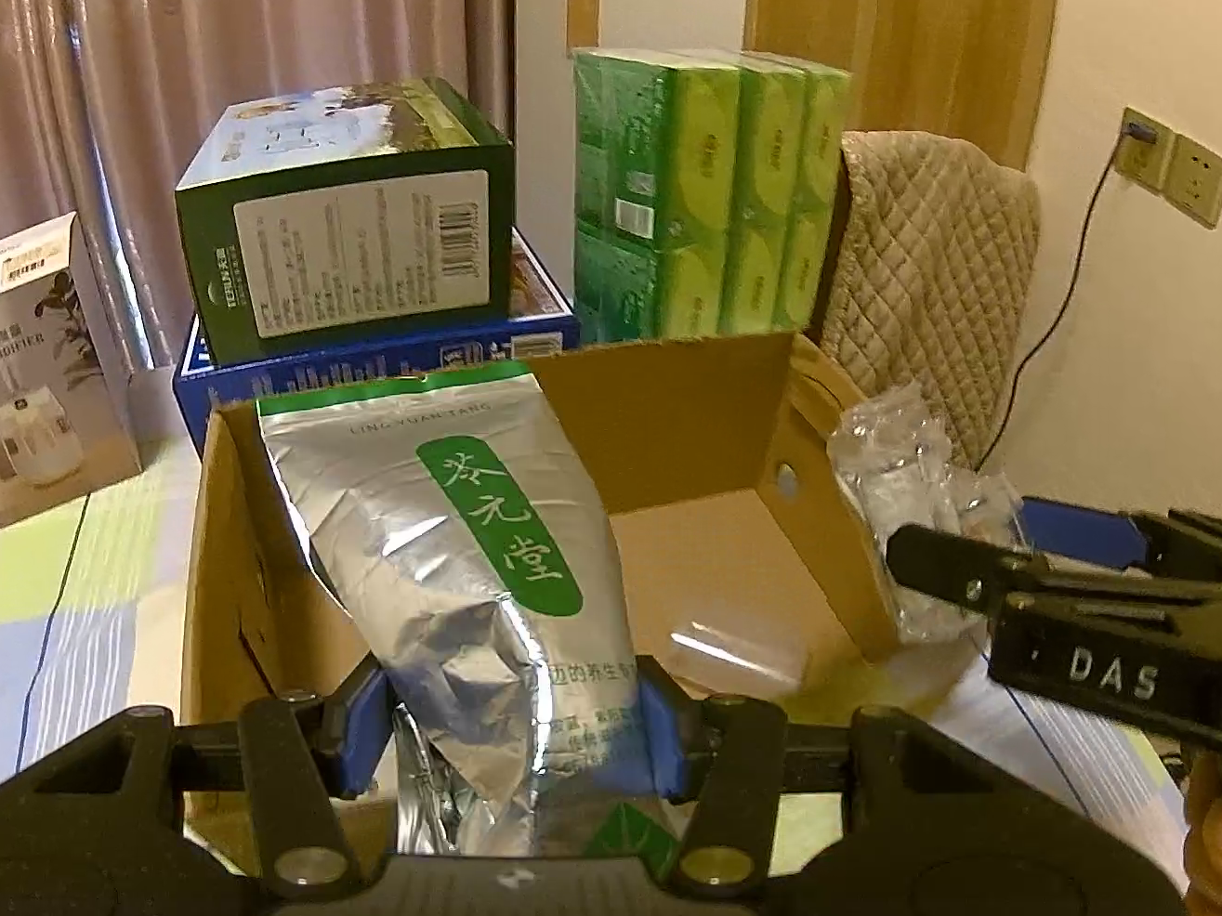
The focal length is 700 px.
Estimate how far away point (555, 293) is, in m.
0.485
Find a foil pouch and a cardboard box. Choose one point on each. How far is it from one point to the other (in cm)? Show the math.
Foil pouch: pixel (442, 503), depth ≈ 14.6 cm
Cardboard box: pixel (335, 210), depth ≈ 36.6 cm
Difference in the image plane ≈ 19.0 cm
Depth difference = 36.6 - 14.6 = 22.0 cm
Straight-line distance = sqrt(difference in the image plane^2 + depth difference^2) = sqrt(19.0^2 + 22.0^2) = 29.1 cm
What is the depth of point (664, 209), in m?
0.431
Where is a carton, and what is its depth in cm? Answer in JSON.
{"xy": [654, 118], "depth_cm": 38.9}
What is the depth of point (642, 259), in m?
0.460
